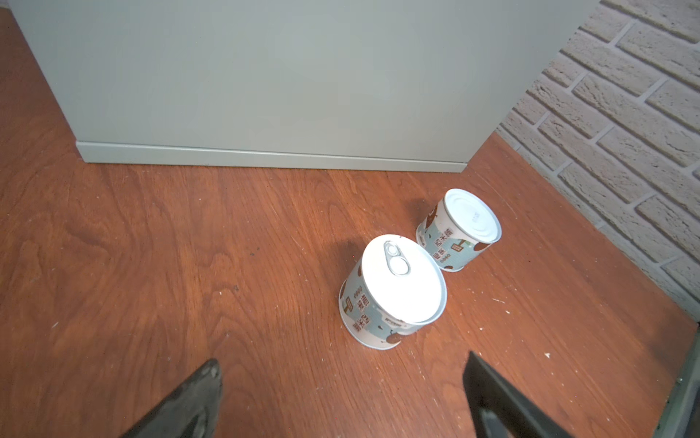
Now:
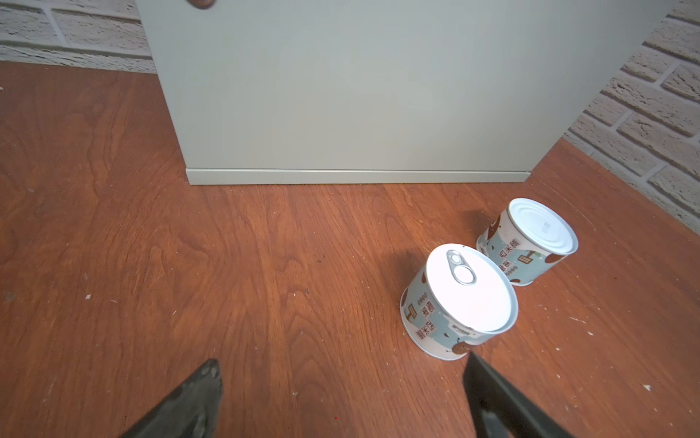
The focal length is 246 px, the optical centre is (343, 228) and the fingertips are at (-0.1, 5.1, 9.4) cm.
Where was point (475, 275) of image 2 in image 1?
[409, 265]
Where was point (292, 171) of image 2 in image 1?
[223, 152]
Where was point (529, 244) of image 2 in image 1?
[460, 233]
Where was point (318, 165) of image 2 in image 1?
[253, 147]
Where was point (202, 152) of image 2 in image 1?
[98, 122]
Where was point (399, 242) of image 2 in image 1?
[341, 232]
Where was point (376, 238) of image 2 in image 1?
[317, 228]
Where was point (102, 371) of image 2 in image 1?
out of view
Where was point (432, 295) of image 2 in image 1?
[366, 288]
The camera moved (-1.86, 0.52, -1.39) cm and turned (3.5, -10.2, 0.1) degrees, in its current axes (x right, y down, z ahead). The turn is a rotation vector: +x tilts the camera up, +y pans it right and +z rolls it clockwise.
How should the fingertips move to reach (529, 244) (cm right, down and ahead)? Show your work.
In image 1: (460, 233)
Lens distortion: small
Corrected for the turn = (460, 233) rotated by (-3.5, 10.2, -0.1) degrees = (520, 249)
Parallax in x = 520 - 529 = -9 px, too small to triangulate
Depth: about 25.3 cm
Right of the camera = (x - centre x) * depth / focal length = (529 - 343) * 25.3 / 246 = 19.1 cm
Down from the camera = (y - centre y) * depth / focal length = (244 - 228) * 25.3 / 246 = 1.6 cm
From the fingertips = (right, down, depth) - fingertips = (19.1, 1.6, 25.3) - (-0.1, 5.1, 9.4) = (19.2, -3.5, 15.9) cm
Between the fingers? no
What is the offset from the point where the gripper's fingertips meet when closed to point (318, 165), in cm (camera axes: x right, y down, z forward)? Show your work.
In image 1: (253, 147)
Lens distortion: small
Corrected for the turn = (253, 147) rotated by (-3.5, 10.2, -0.1) degrees = (301, 167)
Parallax in x = 301 - 318 = -17 px
Pixels from centre = 301 - 343 = -42 px
Depth = (focal length * move right - pixels from centre * move ahead) / parallax = (246 * (-1.86) - (-42) * (-1.39)) / (-17) = (-457.56 - 58.38) / (-17) = -515.94 / (-17) = 30.3 cm
Right of the camera: about -3.1 cm
Down from the camera: about -7.2 cm
From the fingertips = (right, down, depth) - fingertips = (-3.1, -7.2, 30.3) - (-0.1, 5.1, 9.4) = (-3.0, -12.3, 20.9) cm
Between the fingers? no
